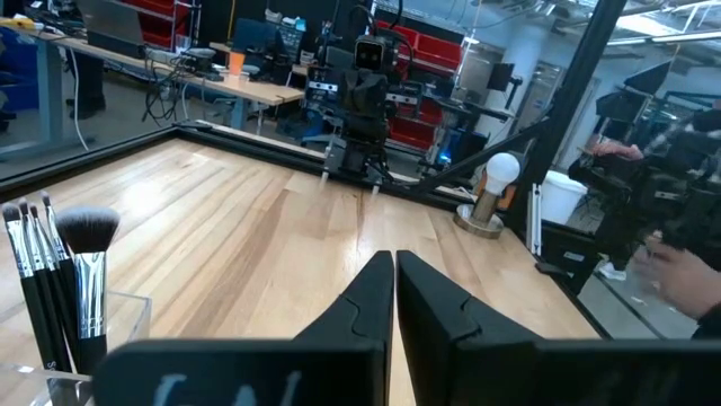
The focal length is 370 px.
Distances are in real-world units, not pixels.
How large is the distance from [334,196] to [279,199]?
0.11 meters

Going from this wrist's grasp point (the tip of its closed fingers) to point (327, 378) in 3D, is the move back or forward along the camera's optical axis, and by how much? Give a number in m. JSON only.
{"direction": "back", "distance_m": 0.075}

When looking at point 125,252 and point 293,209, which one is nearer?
point 125,252

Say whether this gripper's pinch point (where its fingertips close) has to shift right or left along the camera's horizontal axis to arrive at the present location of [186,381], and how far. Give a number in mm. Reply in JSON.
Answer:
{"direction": "left", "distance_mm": 27}

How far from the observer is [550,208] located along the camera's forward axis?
2.713ft

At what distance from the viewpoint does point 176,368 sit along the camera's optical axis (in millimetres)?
34

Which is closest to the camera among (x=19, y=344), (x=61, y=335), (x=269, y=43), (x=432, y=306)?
(x=432, y=306)

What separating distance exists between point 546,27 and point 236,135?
4.03m

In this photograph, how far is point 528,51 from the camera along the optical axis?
3747 millimetres

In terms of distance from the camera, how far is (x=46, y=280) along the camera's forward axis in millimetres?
193

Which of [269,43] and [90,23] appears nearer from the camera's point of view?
[90,23]

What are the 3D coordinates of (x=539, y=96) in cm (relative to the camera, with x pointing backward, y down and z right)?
(-384.5, -116.2, 186.1)

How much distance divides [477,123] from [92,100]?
3.19 meters

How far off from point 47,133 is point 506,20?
403.5 centimetres

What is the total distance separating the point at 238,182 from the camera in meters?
0.61

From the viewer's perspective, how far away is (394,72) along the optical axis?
1.979 feet

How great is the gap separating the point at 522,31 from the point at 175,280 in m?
4.27

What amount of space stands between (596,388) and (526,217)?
2.534 feet

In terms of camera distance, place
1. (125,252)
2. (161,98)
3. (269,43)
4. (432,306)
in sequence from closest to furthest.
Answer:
(432,306) → (125,252) → (161,98) → (269,43)

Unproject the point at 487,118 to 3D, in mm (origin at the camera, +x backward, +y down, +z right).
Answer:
(-3523, -842, 1198)

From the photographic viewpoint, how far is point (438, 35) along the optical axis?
3601 millimetres

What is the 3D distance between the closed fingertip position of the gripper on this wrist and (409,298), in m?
0.02

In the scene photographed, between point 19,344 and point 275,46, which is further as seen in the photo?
point 275,46

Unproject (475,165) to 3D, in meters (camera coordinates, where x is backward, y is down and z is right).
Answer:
(-0.732, -0.082, 0.226)

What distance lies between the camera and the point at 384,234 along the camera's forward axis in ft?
1.91

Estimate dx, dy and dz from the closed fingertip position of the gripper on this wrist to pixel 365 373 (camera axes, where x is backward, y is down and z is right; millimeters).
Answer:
(75, -3, -10)

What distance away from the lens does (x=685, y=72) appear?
3.73 m
